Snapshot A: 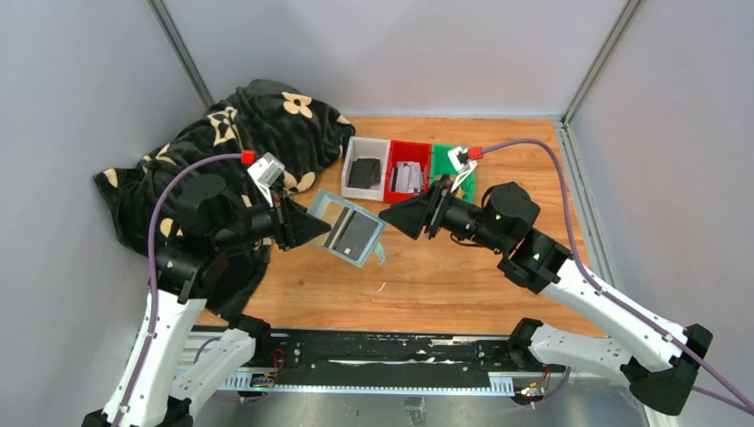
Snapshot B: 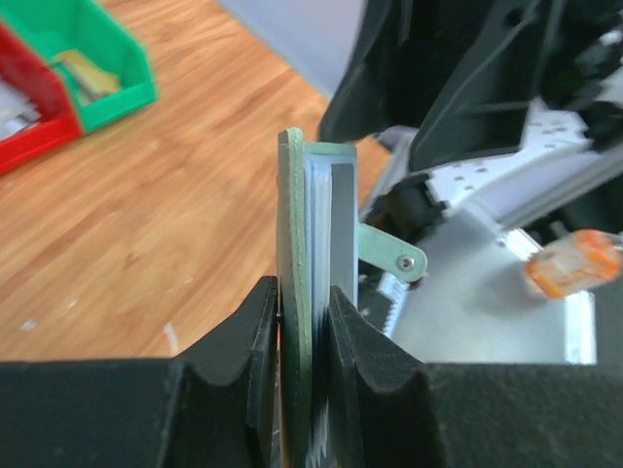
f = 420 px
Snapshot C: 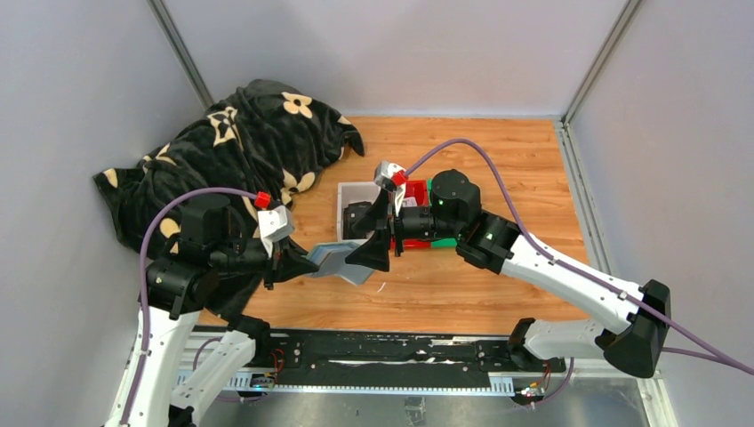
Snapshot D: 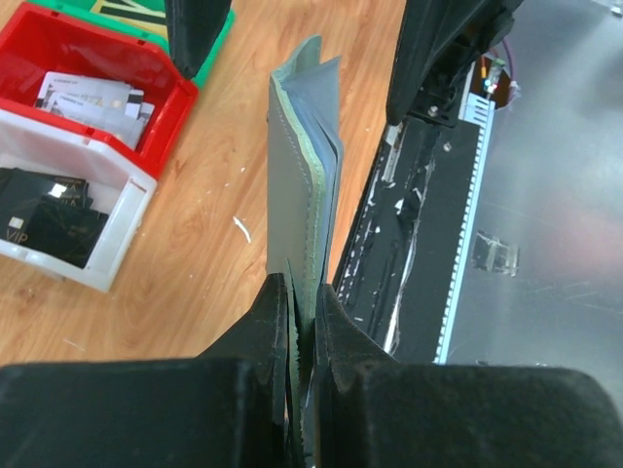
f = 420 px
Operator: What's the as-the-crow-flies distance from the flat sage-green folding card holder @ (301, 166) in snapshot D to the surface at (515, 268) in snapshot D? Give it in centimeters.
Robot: 46.0 cm
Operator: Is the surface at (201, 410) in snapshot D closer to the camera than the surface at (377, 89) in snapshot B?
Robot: Yes
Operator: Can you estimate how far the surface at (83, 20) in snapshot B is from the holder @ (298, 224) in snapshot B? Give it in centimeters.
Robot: 58.8 cm
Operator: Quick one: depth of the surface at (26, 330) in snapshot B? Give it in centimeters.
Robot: 39.2 cm
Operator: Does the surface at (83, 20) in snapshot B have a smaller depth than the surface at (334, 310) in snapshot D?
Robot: No
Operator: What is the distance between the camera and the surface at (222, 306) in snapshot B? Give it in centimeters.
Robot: 50.7 cm
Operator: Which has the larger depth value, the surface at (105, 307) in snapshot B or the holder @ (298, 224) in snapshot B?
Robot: The surface at (105, 307) in snapshot B
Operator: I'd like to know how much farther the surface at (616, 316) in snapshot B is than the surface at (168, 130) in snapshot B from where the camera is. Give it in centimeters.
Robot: 228.5 cm
